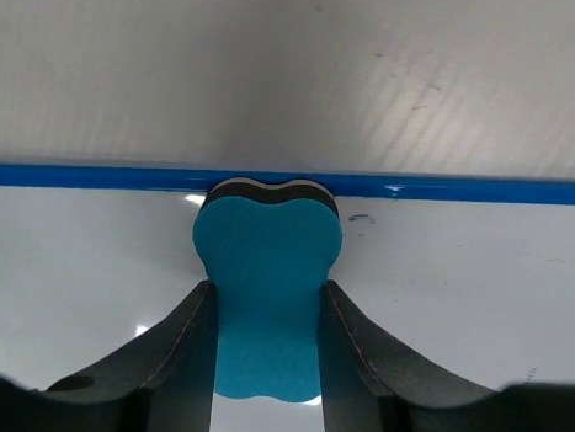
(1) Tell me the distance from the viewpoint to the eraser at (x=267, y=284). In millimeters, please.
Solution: 134 mm.
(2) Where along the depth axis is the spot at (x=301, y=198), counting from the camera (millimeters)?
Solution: 126 mm.
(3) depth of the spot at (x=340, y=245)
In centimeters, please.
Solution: 13.2 cm.
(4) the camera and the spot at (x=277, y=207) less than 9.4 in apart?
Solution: Yes.
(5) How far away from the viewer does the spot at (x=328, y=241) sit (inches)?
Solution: 5.1 in.
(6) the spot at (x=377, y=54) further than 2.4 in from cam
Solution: Yes.
